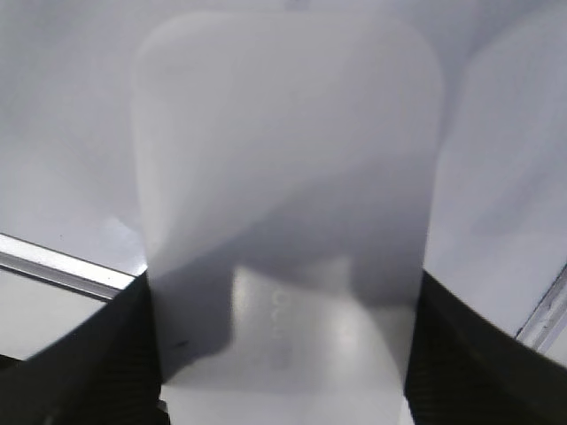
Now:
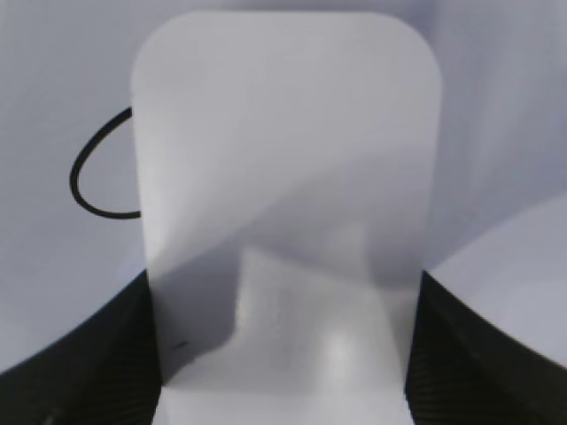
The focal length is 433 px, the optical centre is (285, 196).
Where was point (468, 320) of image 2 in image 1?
on the gripper
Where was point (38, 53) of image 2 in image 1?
out of view
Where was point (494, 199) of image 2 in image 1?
out of view
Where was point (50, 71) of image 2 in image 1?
out of view
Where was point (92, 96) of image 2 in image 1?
out of view
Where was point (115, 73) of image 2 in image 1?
out of view
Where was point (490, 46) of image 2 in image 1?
out of view
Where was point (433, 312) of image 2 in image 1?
on the gripper
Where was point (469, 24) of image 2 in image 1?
out of view
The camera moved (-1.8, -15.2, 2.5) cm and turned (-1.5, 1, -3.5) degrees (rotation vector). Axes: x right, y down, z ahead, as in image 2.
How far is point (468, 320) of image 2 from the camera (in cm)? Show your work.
Match in image 1: it moves with the camera, so can't triangulate
Estimated depth ≈ 8.6 cm
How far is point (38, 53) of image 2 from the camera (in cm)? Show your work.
Match in image 1: out of view, so can't triangulate
Estimated depth ≈ 12.2 cm
